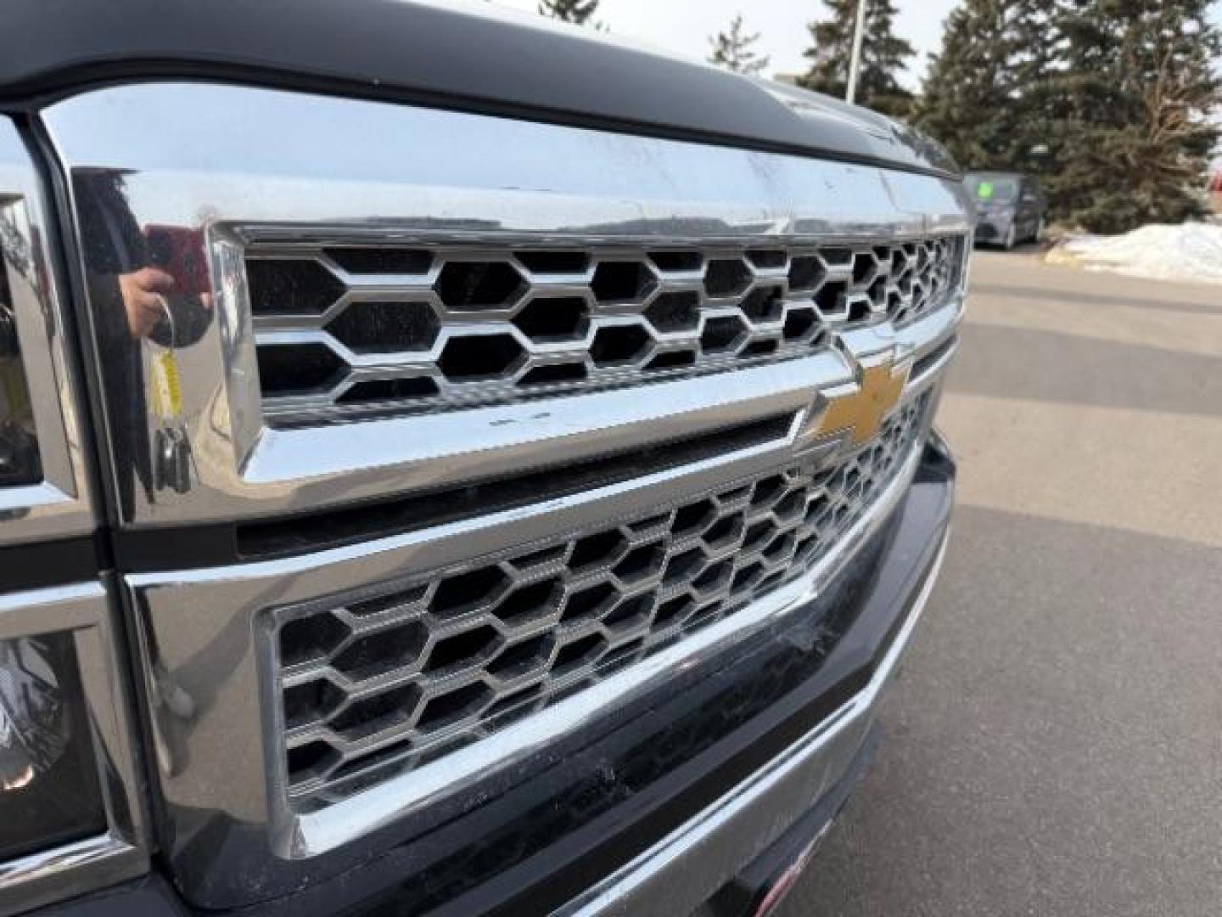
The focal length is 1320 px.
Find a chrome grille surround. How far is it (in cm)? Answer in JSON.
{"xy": [401, 458], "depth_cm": 134.3}
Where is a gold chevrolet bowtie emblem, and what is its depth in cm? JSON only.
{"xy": [861, 402], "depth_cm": 204.2}
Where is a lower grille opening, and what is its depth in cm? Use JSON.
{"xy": [546, 620], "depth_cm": 163.7}
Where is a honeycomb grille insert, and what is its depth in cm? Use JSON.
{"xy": [554, 314], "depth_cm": 154.4}
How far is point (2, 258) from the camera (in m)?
1.129
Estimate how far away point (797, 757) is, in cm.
195.4
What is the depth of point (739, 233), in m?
1.684
